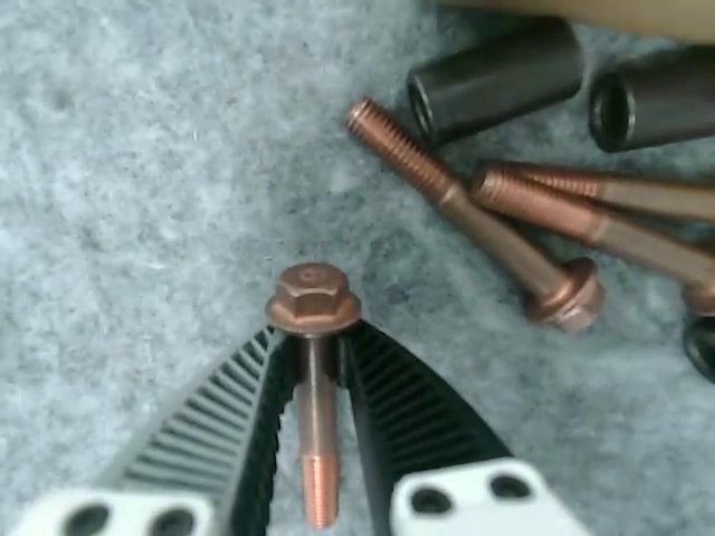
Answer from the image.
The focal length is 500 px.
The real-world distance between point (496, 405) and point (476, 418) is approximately 2.0 in.
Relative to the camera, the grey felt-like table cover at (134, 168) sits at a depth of 5.2 in.
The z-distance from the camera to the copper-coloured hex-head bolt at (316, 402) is 4.9 in.
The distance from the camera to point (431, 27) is 5.0 in.
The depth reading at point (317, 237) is 5.3 in.
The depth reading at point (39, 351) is 5.5 in.
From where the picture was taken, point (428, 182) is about 5.0 in away.
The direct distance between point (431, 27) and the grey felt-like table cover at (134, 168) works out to 3.3 in.
